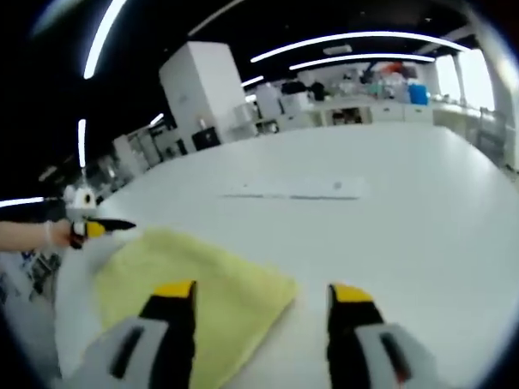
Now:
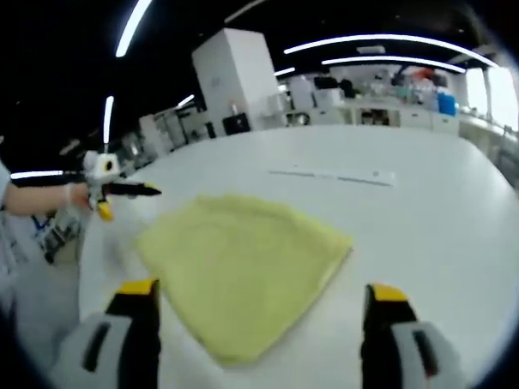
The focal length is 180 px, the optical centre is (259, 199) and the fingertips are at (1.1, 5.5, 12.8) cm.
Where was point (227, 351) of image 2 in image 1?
out of view
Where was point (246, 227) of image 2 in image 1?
[179, 272]
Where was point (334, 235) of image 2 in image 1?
[271, 283]
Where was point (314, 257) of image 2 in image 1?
[245, 309]
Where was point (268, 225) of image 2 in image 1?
[199, 270]
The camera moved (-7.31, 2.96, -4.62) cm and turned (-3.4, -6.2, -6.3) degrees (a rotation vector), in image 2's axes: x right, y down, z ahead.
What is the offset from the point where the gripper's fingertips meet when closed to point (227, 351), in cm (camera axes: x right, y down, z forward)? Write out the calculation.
In image 1: out of view, so can't triangulate
Estimated depth ~ 11.6 cm
Right of the camera ~ -2.9 cm
Down from the camera ~ 13.6 cm
Offset = (right, down, depth) - fingertips = (-2.9, 13.6, 11.6) - (1.1, 5.5, 12.8) = (-4.0, 8.1, -1.2) cm
Would the fingertips close on that exact spot? no
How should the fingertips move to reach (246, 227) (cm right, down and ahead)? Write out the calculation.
In image 1: (179, 272)
Lens distortion: too large to triangulate
Estimated depth ~ 27.5 cm
Right of the camera = (x - centre x) * depth / focal length = (246 - 259) * 27.5 / 180 = -2.0 cm
Down from the camera = (y - centre y) * depth / focal length = (227 - 199) * 27.5 / 180 = 4.3 cm
Offset = (right, down, depth) - fingertips = (-2.0, 4.3, 27.5) - (1.1, 5.5, 12.8) = (-3.1, -1.2, 14.7) cm
Would the fingertips close on that exact spot? no
